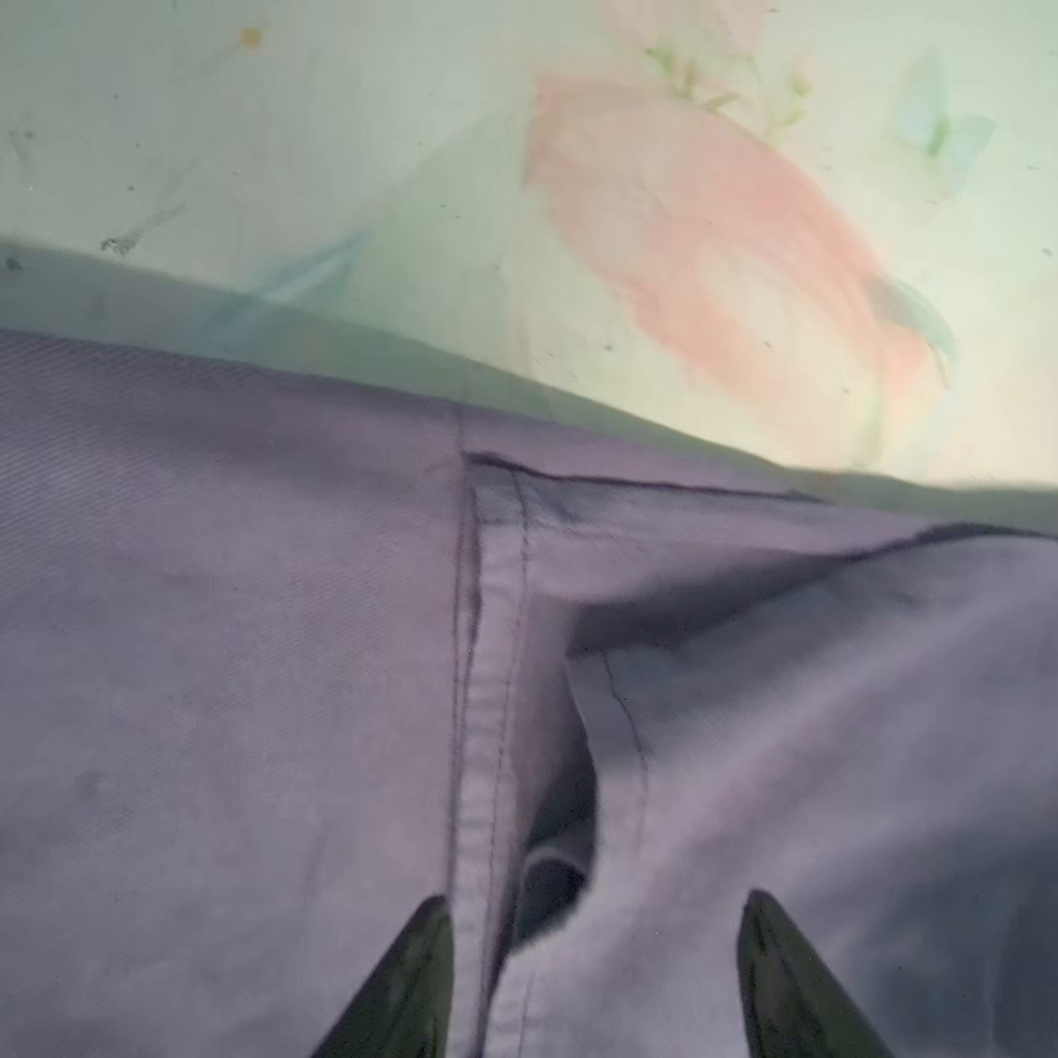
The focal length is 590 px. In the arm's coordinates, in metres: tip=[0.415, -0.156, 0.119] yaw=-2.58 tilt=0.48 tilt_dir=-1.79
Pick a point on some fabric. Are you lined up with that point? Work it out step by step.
Fabric: pixel (236, 655)
Going straight down, the gripper lands at: (485, 697)
Error right in the image ≈ -0.067 m
Error up in the image ≈ 0.018 m
Image right, in the arm's axes = (cos(yaw), sin(yaw)) = (cos(-2.58), sin(-2.58)) = (-0.846, -0.533)
Image up, in the arm's axes = (-sin(yaw), cos(yaw)) = (0.533, -0.846)
Move = error right * image right + error up * image up = -0.067 * (-0.846, -0.533) + 0.018 * (0.533, -0.846) = (0.066, 0.020) m
Goal = tip + move = (0.415, -0.156) + (0.066, 0.020) = (0.481, -0.136) m
Length of the move = sqrt(0.066^2 + 0.020^2) = 0.069 m
Lined up (within 0.02 m)? 0.069 >= 0.02, so no
